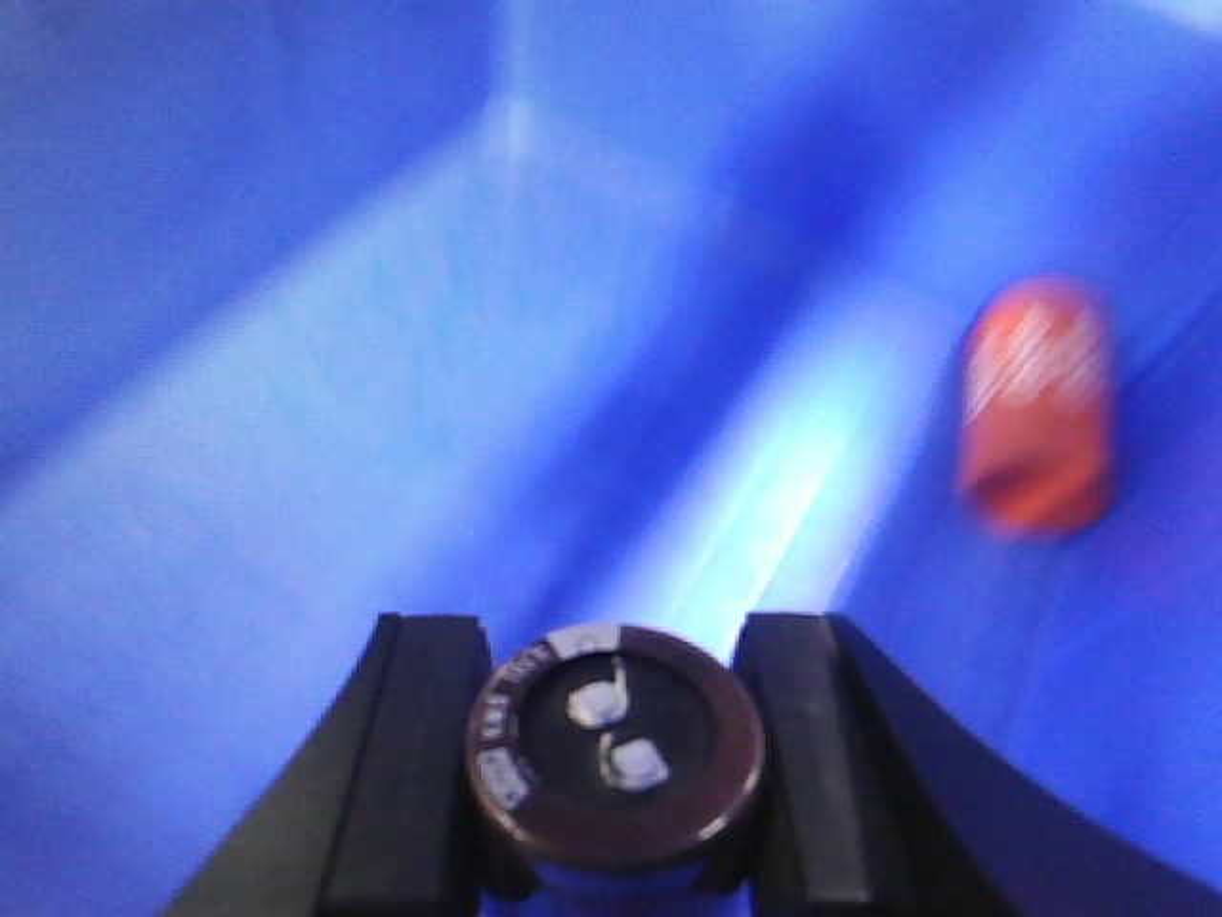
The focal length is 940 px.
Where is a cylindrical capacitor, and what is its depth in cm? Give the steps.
Location: (617, 740)
Opposite edges: (468, 769), (760, 769)
Span in the image = 760 - 468 = 292 px
True span: about 2.6 cm
Depth = focal length * true span / span in the image = 940 * 2.6 / 292 = 8.4 cm
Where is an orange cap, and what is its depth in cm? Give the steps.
Location: (1037, 386)
Opposite edges: (1035, 279), (1035, 530)
Span in the image = 530 - 279 = 251 px
True span: about 9.0 cm
Depth = focal length * true span / span in the image = 940 * 9.0 / 251 = 33.7 cm
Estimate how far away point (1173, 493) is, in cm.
30.6
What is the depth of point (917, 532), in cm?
33.4
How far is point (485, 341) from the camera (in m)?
0.353
